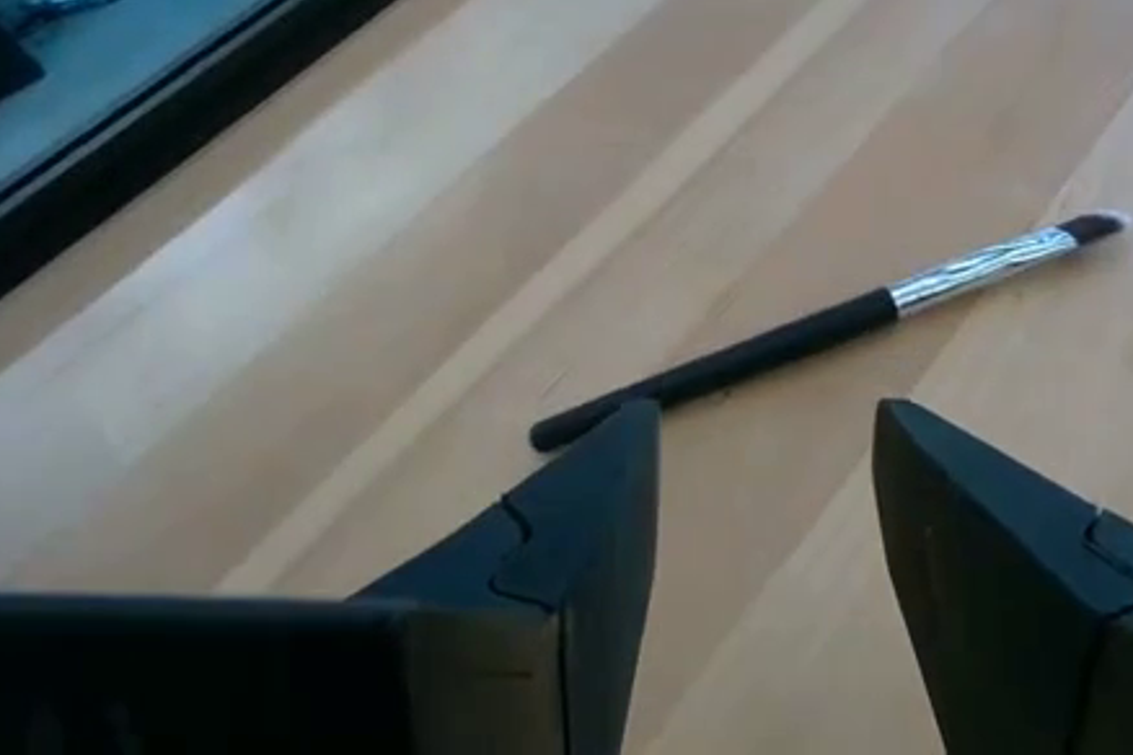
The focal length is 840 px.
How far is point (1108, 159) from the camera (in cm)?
19.4
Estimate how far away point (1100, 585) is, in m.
0.061
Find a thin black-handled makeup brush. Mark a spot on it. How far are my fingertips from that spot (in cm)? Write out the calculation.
Where the fingertips would meet: pixel (749, 444), depth ≈ 11.0 cm
Thin black-handled makeup brush: pixel (888, 303), depth ≈ 17.6 cm
Forward = object depth − fingertip depth = 17.6 − 11.0 = 6.6 cm
Right of the fingertips ≈ 3.6 cm
Down from the fingertips ≈ -1.8 cm
Straight-line distance = √(forward² + right² + down²) = √(6.6² + 3.6² + (-1.8)²) = 7.7 cm
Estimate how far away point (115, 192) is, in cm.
26.4
